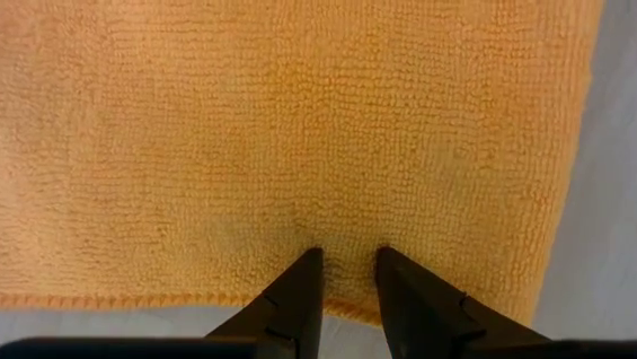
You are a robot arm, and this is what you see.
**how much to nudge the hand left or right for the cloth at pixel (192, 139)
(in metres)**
left 0.045

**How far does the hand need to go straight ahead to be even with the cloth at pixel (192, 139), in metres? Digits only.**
0.009

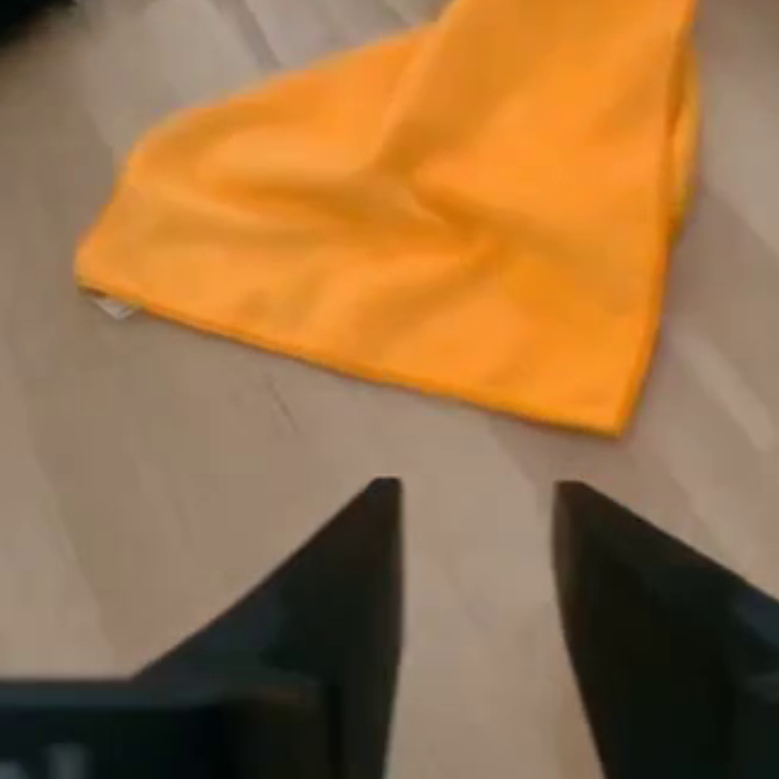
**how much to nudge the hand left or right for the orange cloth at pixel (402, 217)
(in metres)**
left 0.020

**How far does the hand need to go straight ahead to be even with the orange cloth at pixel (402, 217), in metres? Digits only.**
0.265

